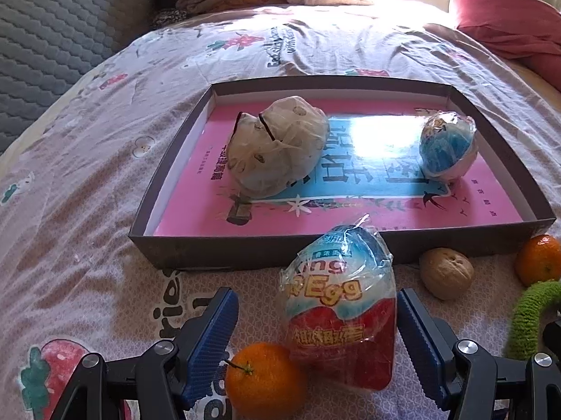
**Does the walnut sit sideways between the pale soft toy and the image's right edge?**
yes

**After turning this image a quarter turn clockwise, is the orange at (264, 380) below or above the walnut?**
above

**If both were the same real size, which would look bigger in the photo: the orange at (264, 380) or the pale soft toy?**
the orange

